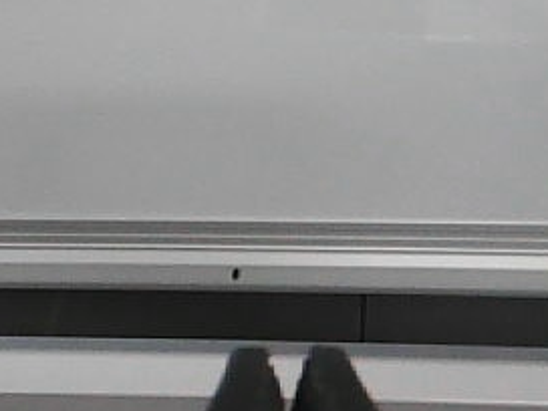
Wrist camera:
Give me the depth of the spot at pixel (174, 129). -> Approximately 8 in.
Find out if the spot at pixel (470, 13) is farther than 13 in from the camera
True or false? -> False.
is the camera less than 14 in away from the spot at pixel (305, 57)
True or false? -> True.
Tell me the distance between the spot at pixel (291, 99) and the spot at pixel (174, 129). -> Approximately 1 in.
